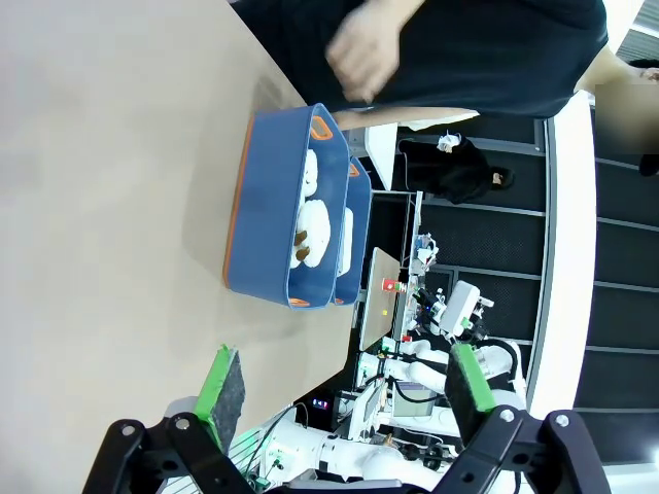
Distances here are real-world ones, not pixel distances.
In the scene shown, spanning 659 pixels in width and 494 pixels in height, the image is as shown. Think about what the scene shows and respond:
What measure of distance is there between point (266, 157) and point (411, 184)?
8.944 ft

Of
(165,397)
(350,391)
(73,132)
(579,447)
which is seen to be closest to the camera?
(579,447)

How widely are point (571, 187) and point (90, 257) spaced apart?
4.438 m

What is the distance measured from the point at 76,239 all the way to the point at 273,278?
0.772 feet

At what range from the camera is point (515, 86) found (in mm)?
582

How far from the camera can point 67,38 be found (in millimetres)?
202

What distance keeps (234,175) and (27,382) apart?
0.349 m

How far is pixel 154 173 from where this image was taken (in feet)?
1.093

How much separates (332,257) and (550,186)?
401.4 cm

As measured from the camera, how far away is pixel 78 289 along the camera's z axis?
260 mm

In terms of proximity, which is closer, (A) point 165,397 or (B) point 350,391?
(A) point 165,397

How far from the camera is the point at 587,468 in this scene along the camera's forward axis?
0.068 m

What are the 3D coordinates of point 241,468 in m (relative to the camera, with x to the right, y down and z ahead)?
(-0.231, 0.569, 0.850)

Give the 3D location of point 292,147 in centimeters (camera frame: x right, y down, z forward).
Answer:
(-4.5, -13.1, 45.3)

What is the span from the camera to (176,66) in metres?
0.331

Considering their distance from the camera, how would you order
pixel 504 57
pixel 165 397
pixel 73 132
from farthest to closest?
1. pixel 504 57
2. pixel 165 397
3. pixel 73 132

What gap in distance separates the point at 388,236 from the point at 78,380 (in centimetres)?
416.7

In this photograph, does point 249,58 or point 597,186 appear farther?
point 597,186

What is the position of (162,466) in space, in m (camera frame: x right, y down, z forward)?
(-0.050, 0.064, 0.091)

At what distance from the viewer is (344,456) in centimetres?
92.4

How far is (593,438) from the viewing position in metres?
3.408

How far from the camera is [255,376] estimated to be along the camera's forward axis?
58.8cm

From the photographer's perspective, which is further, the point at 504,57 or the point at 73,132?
the point at 504,57
